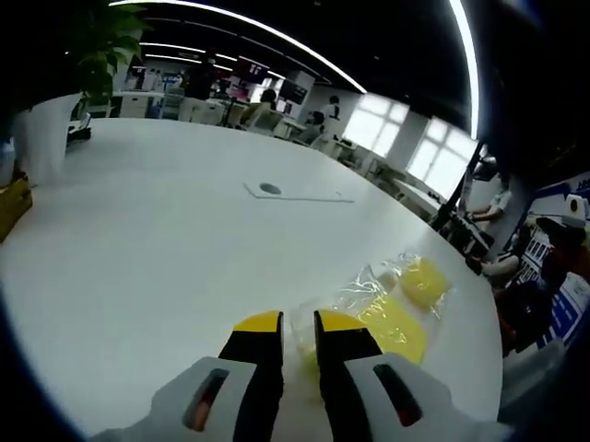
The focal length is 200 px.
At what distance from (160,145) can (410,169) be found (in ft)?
16.86

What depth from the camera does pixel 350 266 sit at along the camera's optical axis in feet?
0.80

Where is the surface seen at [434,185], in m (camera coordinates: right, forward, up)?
(3.264, 3.823, 0.857)

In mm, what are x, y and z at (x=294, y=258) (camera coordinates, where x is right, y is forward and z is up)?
(-5, 217, -42)

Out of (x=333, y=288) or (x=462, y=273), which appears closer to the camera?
(x=333, y=288)

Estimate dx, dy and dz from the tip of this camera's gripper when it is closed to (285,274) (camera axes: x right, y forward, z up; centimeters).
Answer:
(-1.1, 6.6, -0.3)

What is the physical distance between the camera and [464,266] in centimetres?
48.4

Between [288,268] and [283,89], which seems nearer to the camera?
[288,268]

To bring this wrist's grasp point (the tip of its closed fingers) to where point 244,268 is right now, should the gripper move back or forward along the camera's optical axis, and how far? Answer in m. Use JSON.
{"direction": "forward", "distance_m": 0.052}

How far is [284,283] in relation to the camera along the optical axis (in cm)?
18.0

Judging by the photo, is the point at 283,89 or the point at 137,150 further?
the point at 283,89

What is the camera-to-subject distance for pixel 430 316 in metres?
0.21

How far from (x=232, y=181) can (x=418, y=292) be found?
33.9 centimetres

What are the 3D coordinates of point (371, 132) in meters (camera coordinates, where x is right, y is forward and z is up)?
(2.063, 4.846, 2.519)

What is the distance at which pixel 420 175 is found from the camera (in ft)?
13.32

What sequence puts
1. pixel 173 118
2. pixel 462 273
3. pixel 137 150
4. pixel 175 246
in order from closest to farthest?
pixel 175 246, pixel 137 150, pixel 462 273, pixel 173 118

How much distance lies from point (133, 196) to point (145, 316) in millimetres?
166

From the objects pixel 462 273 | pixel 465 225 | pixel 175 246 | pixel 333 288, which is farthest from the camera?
pixel 465 225

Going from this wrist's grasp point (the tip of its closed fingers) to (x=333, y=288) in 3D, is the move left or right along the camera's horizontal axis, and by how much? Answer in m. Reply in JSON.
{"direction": "right", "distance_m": 0.039}

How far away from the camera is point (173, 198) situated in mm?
215

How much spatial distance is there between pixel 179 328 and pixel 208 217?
0.14 metres

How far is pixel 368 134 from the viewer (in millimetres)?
4941

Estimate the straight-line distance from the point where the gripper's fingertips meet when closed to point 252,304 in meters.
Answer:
0.04

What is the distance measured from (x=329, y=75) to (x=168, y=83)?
15.659 ft

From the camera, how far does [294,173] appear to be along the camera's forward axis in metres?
0.50

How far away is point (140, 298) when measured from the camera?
0.328 ft
